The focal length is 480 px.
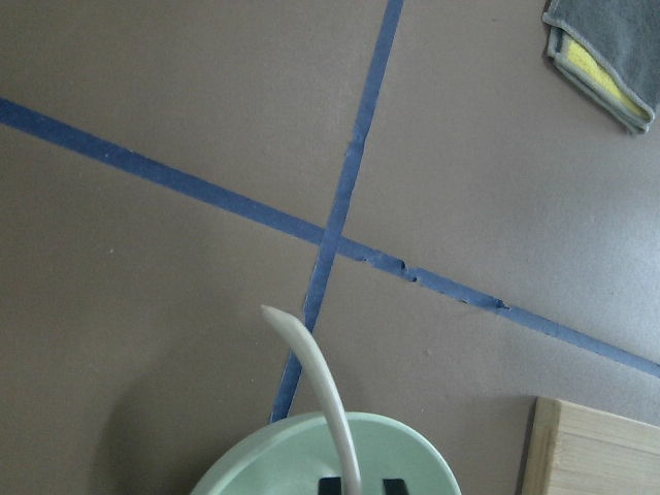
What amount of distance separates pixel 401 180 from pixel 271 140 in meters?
0.081

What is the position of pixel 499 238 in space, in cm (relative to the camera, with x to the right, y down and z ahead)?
(10.9, -0.8, 31.1)

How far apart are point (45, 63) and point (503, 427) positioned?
313mm

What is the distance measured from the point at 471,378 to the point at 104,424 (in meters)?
0.203

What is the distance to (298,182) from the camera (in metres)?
0.247

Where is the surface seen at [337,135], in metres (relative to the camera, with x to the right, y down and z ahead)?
(0.004, -0.062, 0.259)

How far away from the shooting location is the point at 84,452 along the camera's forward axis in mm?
195

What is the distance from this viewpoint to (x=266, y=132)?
0.240 metres

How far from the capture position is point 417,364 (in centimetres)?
27.5

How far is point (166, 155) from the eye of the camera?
8.54 inches

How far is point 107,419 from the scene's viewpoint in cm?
20.0

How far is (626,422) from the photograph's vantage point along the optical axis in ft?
1.100

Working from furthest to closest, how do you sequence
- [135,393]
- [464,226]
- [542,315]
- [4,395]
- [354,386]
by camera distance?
1. [542,315]
2. [464,226]
3. [354,386]
4. [135,393]
5. [4,395]

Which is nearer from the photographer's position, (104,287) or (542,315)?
(104,287)

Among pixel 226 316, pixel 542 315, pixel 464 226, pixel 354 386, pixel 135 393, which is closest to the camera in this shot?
pixel 135 393

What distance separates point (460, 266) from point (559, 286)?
9.1 centimetres

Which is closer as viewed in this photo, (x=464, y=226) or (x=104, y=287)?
(x=104, y=287)

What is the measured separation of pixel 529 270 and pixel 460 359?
83 mm

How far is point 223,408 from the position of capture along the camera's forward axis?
22.2cm

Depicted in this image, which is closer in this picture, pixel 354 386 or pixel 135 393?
pixel 135 393

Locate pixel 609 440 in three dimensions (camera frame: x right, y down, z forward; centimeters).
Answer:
(19.0, 13.0, 32.5)

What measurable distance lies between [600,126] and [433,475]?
11.71 inches

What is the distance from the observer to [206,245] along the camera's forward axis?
223 millimetres
